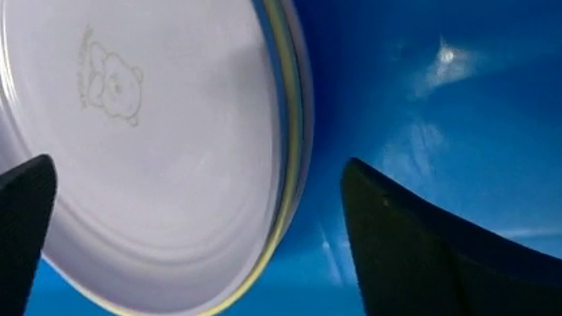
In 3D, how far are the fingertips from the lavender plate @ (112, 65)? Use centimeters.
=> 9.5 centimeters
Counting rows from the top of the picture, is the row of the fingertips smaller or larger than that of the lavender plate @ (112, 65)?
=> larger
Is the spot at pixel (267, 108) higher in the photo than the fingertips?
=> yes
